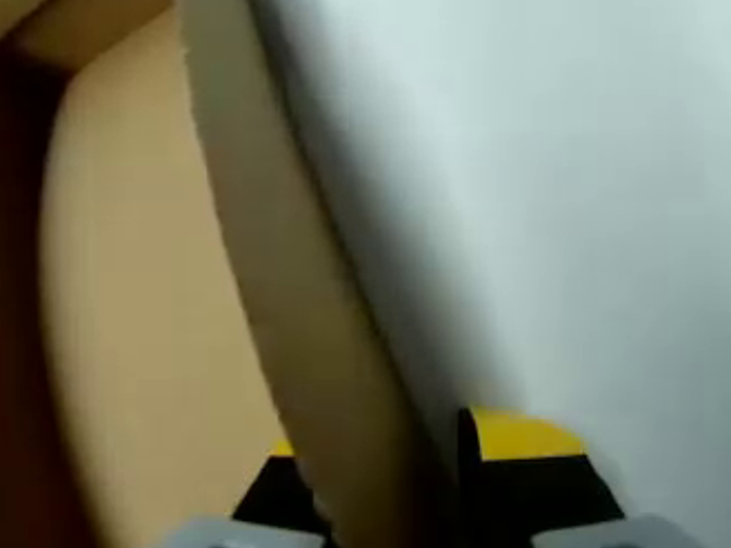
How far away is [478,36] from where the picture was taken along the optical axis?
0.16 metres

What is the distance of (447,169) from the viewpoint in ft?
0.49

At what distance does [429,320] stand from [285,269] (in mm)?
62

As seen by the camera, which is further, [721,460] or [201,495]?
[201,495]

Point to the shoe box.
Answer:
(7,338)

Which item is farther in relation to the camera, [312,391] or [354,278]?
[354,278]

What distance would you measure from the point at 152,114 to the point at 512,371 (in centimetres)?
18.2

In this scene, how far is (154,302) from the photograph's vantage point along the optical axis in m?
0.16

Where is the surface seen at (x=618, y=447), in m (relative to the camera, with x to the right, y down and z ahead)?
(0.072, 0.053, 0.116)

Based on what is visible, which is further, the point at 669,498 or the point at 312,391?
the point at 669,498

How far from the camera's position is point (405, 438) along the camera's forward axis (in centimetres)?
11.8

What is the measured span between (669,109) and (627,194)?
40 millimetres

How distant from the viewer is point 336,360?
0.10 meters

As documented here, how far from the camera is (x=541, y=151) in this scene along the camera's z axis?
14.3 cm

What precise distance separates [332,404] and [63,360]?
0.500ft

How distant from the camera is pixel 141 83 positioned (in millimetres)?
198

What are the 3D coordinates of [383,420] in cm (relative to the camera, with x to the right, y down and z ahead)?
(0.4, 3.5, 10.7)

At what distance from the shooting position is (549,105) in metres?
0.14
